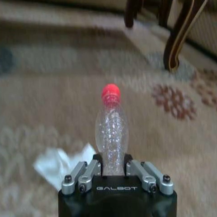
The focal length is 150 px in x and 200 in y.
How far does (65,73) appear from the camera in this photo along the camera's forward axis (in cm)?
67.8

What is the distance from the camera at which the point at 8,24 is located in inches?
38.60

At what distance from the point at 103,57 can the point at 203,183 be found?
0.666 m

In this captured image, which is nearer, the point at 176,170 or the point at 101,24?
the point at 176,170

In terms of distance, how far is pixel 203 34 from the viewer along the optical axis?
3.881ft

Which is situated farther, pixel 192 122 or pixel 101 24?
pixel 101 24

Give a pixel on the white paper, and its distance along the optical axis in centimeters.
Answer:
(55, 165), 34.0 centimeters

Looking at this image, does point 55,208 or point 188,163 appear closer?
point 55,208

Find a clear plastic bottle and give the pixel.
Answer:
(110,136)

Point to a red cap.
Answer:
(110,92)

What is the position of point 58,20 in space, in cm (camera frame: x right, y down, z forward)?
(-41.7, -54.1, 119.8)

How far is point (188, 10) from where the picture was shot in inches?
29.05

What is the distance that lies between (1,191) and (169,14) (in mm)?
1739

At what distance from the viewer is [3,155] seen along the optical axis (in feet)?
1.201

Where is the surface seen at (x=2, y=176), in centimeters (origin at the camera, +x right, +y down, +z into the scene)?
(-24.9, 12.0, 33.3)

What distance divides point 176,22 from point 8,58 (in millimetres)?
868

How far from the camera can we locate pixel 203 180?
0.421 m

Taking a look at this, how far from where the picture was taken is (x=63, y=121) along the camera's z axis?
1.572ft

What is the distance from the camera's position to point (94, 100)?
0.579m

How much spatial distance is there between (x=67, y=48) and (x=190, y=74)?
0.746 meters
